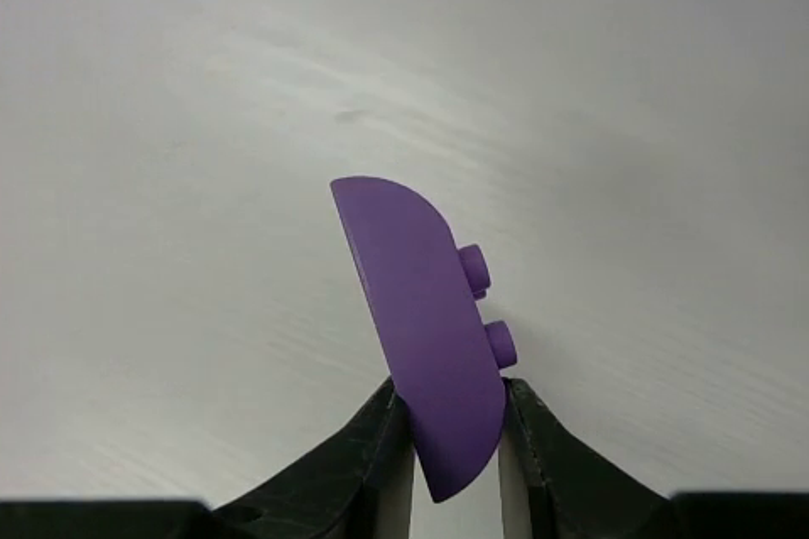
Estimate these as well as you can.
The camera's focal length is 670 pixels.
For my lab report, what is the width of the purple rounded brick at <421, 283>? Round it. -> about 0.02 m
length the purple rounded brick at <421, 283> please
Round it. -> about 0.06 m
What's the range from the camera to the purple rounded brick at <421, 283>? Round it. -> about 0.12 m
